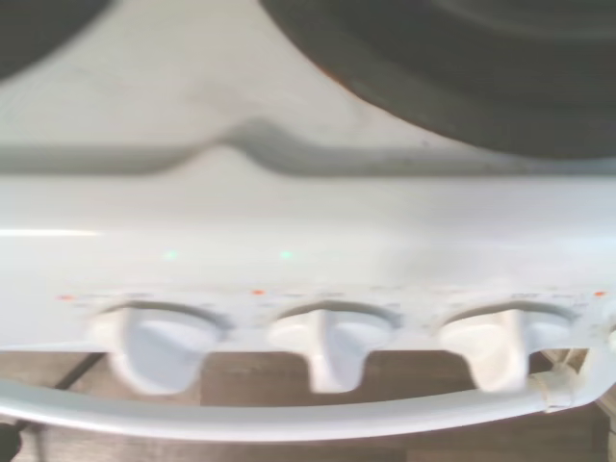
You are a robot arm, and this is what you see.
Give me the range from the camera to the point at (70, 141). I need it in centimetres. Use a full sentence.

The distance between the lens and the point at (70, 141) is 19 centimetres.

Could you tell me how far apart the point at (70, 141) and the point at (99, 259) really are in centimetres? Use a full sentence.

The segment joining the point at (70, 141) and the point at (99, 259) has a length of 4 centimetres.

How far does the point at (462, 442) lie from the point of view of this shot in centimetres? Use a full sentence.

The range from the camera to the point at (462, 442) is 115 centimetres.

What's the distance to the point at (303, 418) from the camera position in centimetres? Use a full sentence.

The camera is separated from the point at (303, 418) by 32 centimetres.

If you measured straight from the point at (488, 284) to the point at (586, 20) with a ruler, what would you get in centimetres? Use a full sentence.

Measured point to point, the point at (488, 284) and the point at (586, 20) are 9 centimetres apart.

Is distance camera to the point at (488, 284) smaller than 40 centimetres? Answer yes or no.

Yes

